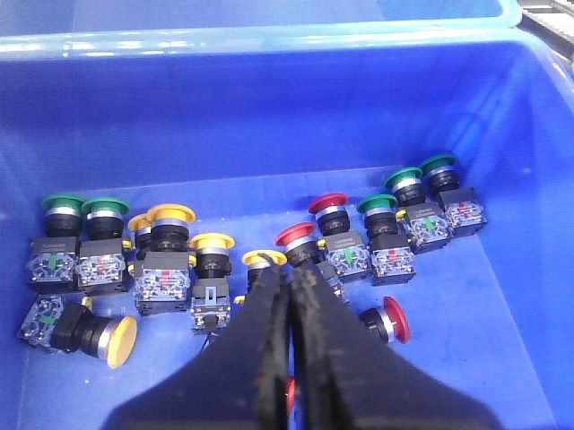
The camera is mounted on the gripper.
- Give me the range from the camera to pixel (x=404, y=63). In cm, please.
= 33.6
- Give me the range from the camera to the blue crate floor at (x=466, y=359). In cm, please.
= 36.3
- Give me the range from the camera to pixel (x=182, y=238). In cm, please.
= 35.2
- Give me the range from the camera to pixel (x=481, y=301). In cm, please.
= 39.0
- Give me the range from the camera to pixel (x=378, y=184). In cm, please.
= 44.5
